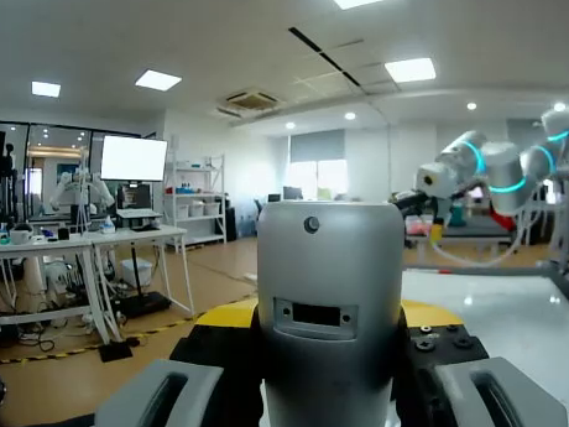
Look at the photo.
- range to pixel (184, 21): 6.3 feet
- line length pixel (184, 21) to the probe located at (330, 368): 9.2 feet
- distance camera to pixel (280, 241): 0.3 feet
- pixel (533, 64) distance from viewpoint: 5.6 feet
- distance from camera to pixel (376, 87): 11.3 feet
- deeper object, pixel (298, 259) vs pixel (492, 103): pixel (492, 103)
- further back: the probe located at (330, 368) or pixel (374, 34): pixel (374, 34)
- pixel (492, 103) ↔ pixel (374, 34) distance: 8.6 feet
